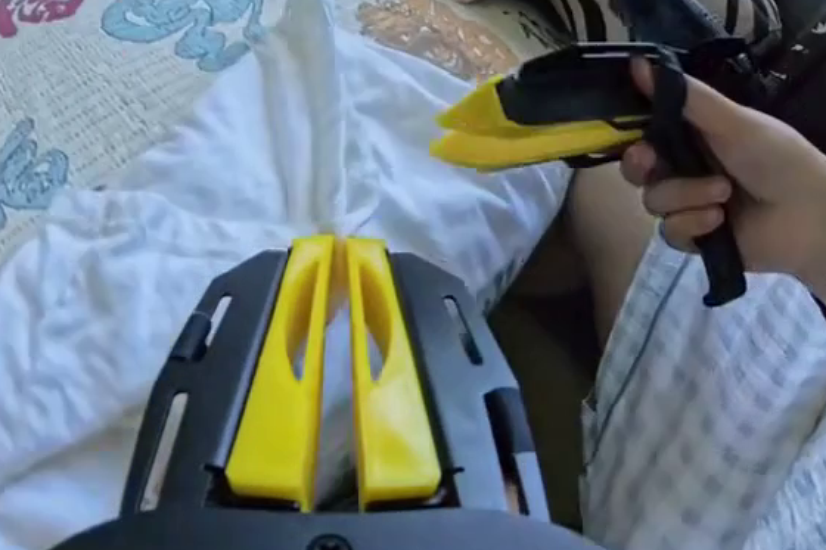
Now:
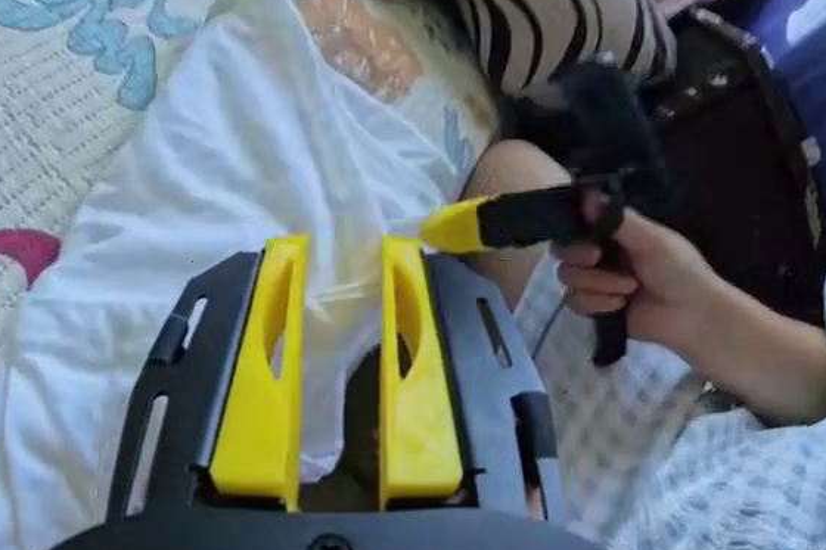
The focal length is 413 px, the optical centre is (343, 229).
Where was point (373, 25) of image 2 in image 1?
[462, 25]
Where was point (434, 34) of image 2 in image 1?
[530, 31]
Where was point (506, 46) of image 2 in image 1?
[601, 27]
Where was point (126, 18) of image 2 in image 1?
[225, 30]
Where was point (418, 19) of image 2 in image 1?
[512, 19]
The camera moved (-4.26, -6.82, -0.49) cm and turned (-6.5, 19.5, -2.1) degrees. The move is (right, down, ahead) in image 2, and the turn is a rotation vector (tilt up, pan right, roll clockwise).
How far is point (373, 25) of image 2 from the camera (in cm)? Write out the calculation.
Same point in image 1: (462, 25)
Lens distortion: too large to triangulate
Estimated depth ≈ 53.9 cm
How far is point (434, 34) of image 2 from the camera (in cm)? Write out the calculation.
Same point in image 1: (530, 31)
Lens distortion: too large to triangulate
Estimated depth ≈ 64.5 cm
